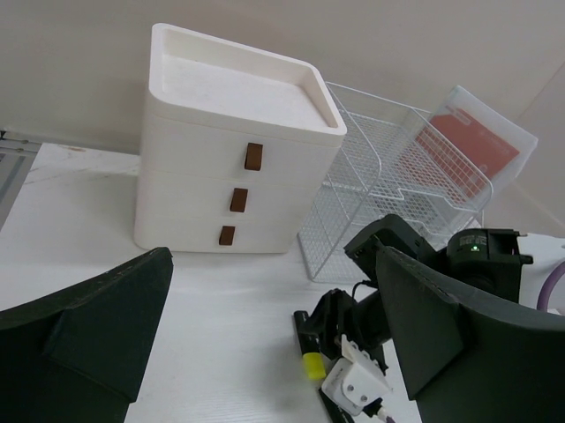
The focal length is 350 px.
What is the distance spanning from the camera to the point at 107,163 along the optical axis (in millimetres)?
660

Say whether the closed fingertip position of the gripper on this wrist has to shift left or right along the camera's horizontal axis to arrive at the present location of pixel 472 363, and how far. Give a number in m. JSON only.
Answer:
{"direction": "right", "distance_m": 0.047}

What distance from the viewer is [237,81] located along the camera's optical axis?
0.524 m

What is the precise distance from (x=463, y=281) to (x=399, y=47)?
55.9cm

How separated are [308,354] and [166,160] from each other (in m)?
0.328

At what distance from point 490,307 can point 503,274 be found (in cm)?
28.5

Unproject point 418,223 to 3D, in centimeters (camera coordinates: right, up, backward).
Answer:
(28.6, -1.5, -74.1)

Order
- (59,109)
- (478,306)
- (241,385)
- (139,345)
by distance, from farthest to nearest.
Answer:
(59,109) > (241,385) > (139,345) > (478,306)

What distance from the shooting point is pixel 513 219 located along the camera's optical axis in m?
0.912

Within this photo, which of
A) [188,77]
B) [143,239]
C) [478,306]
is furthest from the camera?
[143,239]

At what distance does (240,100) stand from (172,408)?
1.295 ft

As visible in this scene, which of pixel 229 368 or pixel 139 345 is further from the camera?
pixel 229 368

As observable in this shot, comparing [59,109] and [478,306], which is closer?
[478,306]

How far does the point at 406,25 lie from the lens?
0.676 meters

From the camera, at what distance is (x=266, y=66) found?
56.6cm

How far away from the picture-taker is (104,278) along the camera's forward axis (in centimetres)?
10.6

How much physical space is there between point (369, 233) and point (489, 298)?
0.996 ft

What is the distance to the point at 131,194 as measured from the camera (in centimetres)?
62.1

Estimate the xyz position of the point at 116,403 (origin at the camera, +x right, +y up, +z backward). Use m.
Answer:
(-0.051, -0.056, -0.103)

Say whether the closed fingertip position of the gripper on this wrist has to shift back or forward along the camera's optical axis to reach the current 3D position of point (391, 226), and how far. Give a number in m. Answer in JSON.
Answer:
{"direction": "forward", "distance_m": 0.226}

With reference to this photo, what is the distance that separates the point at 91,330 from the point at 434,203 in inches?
29.13

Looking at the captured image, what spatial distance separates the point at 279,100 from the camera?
0.524 meters

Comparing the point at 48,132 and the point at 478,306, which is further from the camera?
the point at 48,132

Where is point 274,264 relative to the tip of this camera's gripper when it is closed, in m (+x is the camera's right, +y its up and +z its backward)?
(-0.012, -0.069, -0.461)

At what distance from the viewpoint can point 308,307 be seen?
565mm

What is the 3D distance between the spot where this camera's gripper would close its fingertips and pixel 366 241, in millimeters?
249

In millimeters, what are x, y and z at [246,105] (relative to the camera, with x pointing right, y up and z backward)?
(-53, 153, -473)
